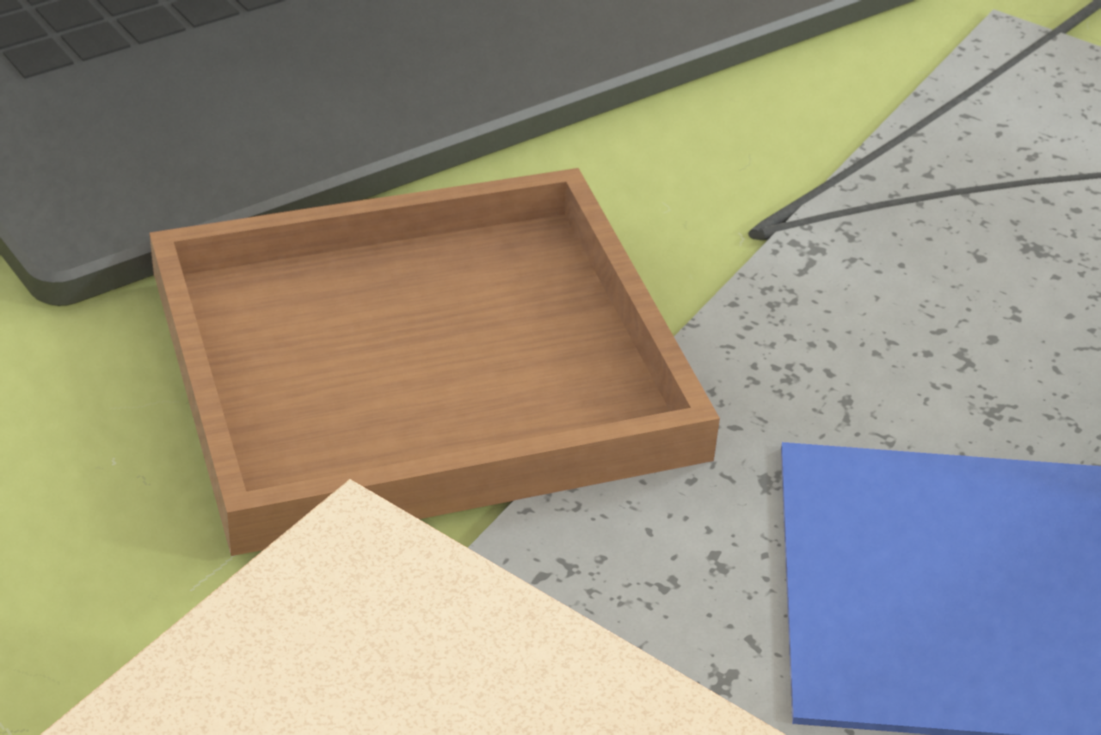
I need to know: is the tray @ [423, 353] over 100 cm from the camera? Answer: No
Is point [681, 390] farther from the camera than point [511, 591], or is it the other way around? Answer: point [681, 390]
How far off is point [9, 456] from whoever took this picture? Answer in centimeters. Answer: 48.6
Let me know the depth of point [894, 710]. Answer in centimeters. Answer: 43.1
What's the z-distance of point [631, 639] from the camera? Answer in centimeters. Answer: 44.7
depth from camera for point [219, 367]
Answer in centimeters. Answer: 50.5
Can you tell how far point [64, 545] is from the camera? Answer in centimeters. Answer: 46.4
